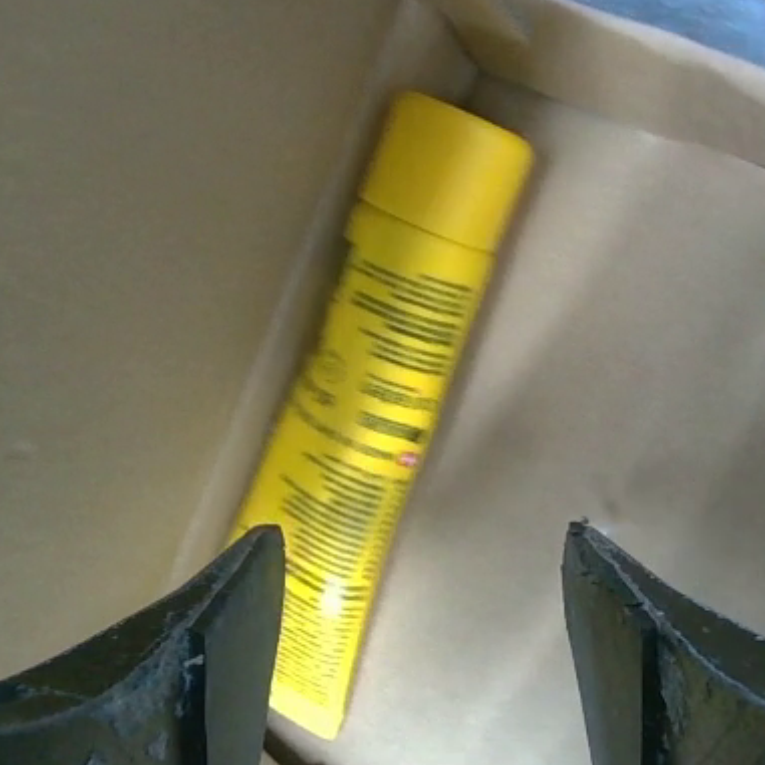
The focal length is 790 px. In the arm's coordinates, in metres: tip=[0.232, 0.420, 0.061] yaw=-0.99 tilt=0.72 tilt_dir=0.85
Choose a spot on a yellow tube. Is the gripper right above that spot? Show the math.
Yellow tube: at (388, 390)
Spot straight below the gripper: (460, 496)
Offset right in the image ≈ -0.011 m
Offset up in the image ≈ 0.027 m
Image right, in the arm's axes = (cos(yaw), sin(yaw)) = (cos(-0.99), sin(-0.99)) = (0.549, -0.836)
Image up, in the arm's axes = (-sin(yaw), cos(yaw)) = (0.836, 0.549)
Move = offset right × image right + offset up × image up = -0.011 × (0.549, -0.836) + 0.027 × (0.836, 0.549) = (0.017, 0.024) m
Goal = tip + move = (0.232, 0.420) + (0.017, 0.024) = (0.249, 0.444) m
Length of the move = √(0.017² + 0.024²) = 0.029 m
Lined up (within 0.02 m)? 0.029 ≥ 0.02, so no
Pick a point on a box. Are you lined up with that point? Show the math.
Box: at (719, 390)
Spot straight below the gripper: (460, 496)
Offset right in the image ≈ 0.058 m
Offset up in the image ≈ 0.026 m
Image right, in the arm's axes = (cos(yaw), sin(yaw)) = (cos(-0.99), sin(-0.99)) = (0.549, -0.836)
Image up, in the arm's axes = (-sin(yaw), cos(yaw)) = (0.836, 0.549)
Move = offset right × image right + offset up × image up = 0.058 × (0.549, -0.836) + 0.026 × (0.836, 0.549) = (0.054, -0.034) m
Goal = tip + move = (0.232, 0.420) + (0.054, -0.034) = (0.286, 0.386) m
Length of the move = √(0.054² + (-0.034)²) = 0.064 m
Lined up (within 0.02 m)? 0.064 ≥ 0.02, so no
